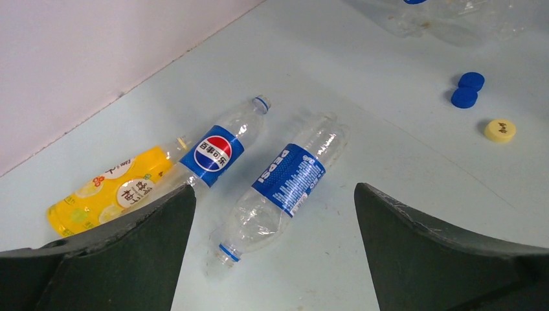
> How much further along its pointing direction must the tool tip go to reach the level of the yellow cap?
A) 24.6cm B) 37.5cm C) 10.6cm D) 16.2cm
D) 16.2cm
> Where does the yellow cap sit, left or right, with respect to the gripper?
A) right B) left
A) right
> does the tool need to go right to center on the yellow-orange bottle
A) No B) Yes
A) No
